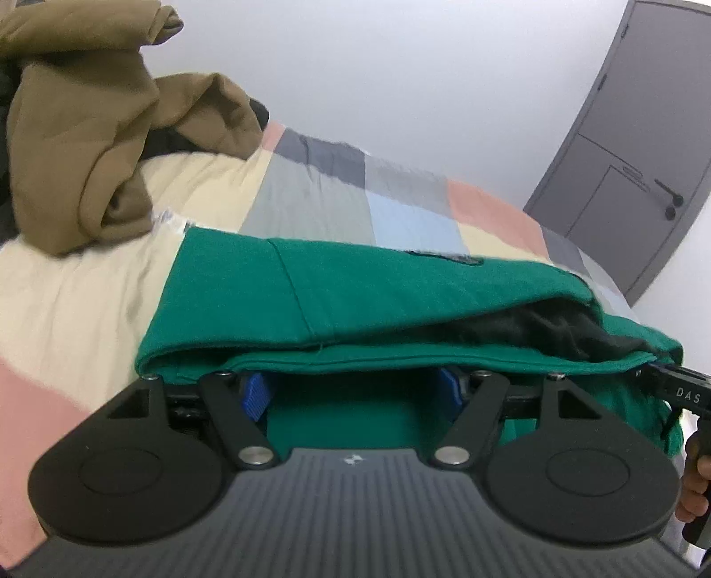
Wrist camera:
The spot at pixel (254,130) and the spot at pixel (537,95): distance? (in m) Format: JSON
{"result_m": 1.374}

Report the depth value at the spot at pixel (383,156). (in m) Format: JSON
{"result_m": 1.386}

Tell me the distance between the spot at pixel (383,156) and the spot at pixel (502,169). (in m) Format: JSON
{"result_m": 0.584}

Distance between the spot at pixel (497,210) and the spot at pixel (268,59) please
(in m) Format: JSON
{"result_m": 1.135}

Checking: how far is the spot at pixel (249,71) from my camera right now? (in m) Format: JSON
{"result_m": 1.114}

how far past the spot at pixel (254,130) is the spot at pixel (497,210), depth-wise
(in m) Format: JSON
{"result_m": 0.101}

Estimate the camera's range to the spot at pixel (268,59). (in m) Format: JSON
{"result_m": 1.087}

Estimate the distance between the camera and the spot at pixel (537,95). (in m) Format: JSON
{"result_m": 1.175}

